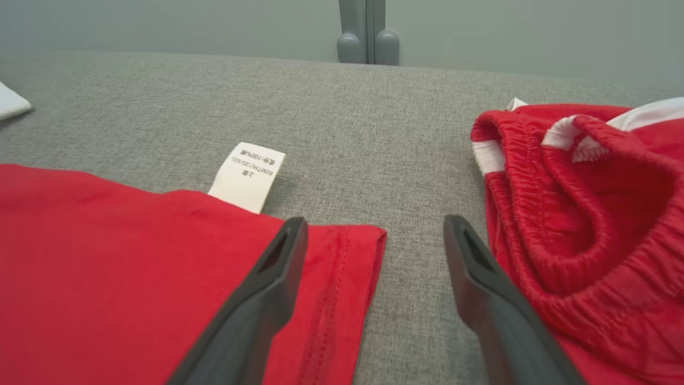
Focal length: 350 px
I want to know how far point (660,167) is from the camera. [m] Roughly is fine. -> 0.09 meters
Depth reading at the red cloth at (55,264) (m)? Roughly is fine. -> 0.14 meters
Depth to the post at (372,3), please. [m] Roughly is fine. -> 0.49 meters
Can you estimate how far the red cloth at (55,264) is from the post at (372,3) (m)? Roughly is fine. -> 0.49 meters
